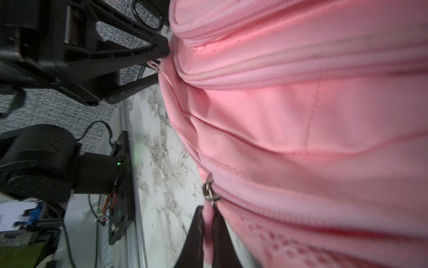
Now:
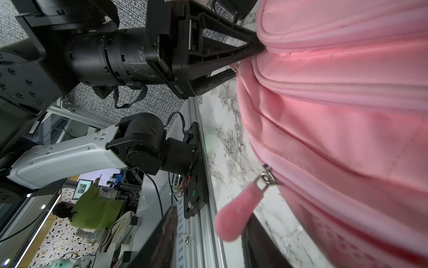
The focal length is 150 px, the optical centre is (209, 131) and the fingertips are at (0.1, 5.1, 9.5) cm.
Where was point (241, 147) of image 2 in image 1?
[164, 152]
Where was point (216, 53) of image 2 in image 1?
[110, 51]
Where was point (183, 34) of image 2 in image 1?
[55, 21]
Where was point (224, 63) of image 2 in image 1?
[124, 61]
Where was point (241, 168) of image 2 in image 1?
[165, 175]
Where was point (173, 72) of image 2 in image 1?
[46, 72]
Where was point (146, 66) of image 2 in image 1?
[4, 66]
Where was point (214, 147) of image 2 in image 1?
[142, 157]
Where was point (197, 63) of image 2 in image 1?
[82, 61]
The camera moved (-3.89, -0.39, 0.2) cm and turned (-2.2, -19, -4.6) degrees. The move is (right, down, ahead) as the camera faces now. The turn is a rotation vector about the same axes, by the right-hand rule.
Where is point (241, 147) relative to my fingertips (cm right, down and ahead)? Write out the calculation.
Match in image 1: (164, 152)
Lens distortion: small
With the camera's turn undone = (164, 152) rotated by (2.2, 19, 4.6) degrees = (214, 144)
Parallax in x = 214 − 241 = -27 px
Pixels from centre = 214 − 209 = 5 px
Depth = (focal length × move right − pixels from centre × move ahead) ÷ parallax = (150 × (-3.89) − 5 × 0.2) ÷ (-27) = (-583.5 − 1) ÷ (-27) = -584.5 ÷ (-27) = 21.6 cm
Right of the camera = (x − centre x) × depth ÷ focal length = (241 − 209) × 21.6 ÷ 150 = 4.6 cm
Down from the camera = (y − centre y) × depth ÷ focal length = (147 − 131) × 21.6 ÷ 150 = 2.3 cm
From the fingertips = (right, down, depth) − fingertips = (4.6, 2.3, 21.6) − (0.1, 5.1, 9.5) = (4.5, -2.8, 12.1) cm
Would closing now pinch that exact spot? no
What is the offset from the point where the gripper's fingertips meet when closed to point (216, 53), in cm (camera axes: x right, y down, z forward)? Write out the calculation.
Match in image 1: (110, 51)
Lens distortion: small
With the camera's turn undone = (110, 51) rotated by (2.2, 19, 4.6) degrees = (175, 50)
Parallax in x = 175 − 216 = -41 px
Pixels from centre = 175 − 209 = -34 px
Depth = (focal length × move right − pixels from centre × move ahead) ÷ parallax = (150 × (-3.89) − (-34) × 0.2) ÷ (-41) = (-583.5 − (-6.8)) ÷ (-41) = -576.7 ÷ (-41) = 14.1 cm
Right of the camera ≈ 0.7 cm
Down from the camera ≈ -6.8 cm
From the fingertips = (right, down, depth) − fingertips = (0.7, -6.8, 14.1) − (0.1, 5.1, 9.5) = (0.6, -11.9, 4.6) cm
Would closing now pinch that exact spot? no
